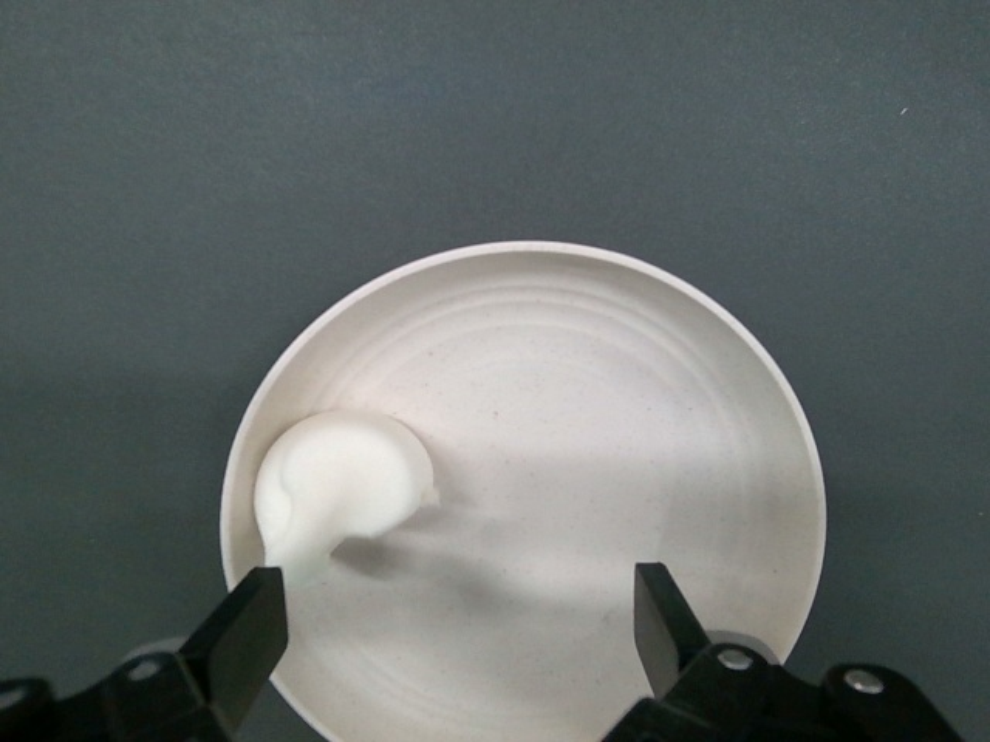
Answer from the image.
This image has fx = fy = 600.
gap between jaw tips and the plate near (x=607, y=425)?
A. 8.3 cm
B. 52.6 cm
C. 28.4 cm
D. 15.4 cm
Answer: A
